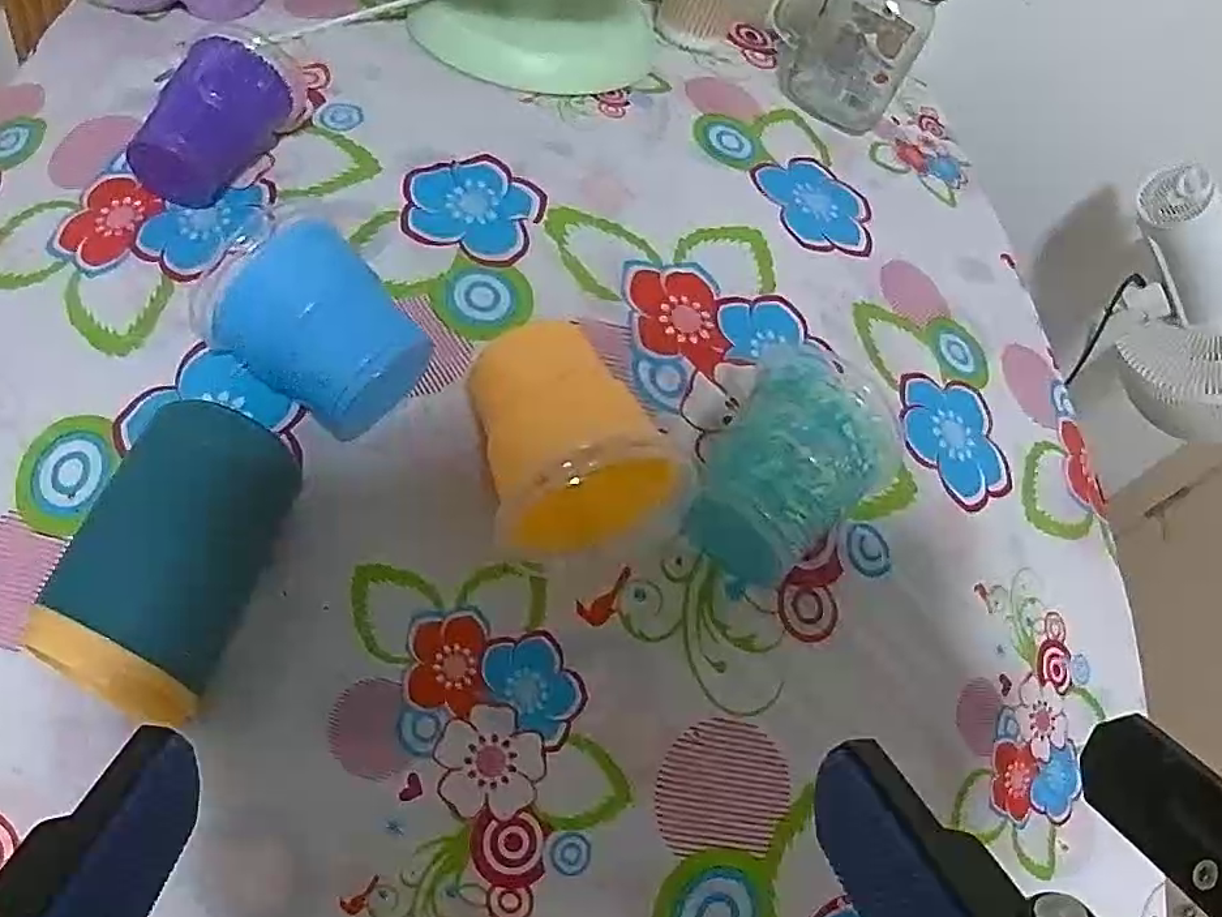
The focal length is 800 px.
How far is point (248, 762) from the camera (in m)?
0.271
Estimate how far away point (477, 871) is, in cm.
26.6
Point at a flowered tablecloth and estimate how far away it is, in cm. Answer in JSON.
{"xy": [497, 776], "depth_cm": 28.2}
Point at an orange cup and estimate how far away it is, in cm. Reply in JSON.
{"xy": [569, 437], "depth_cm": 27.0}
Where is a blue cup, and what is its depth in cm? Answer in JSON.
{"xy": [321, 346], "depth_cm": 29.6}
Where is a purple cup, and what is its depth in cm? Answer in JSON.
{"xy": [210, 124], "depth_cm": 34.4}
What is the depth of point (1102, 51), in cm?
50.6
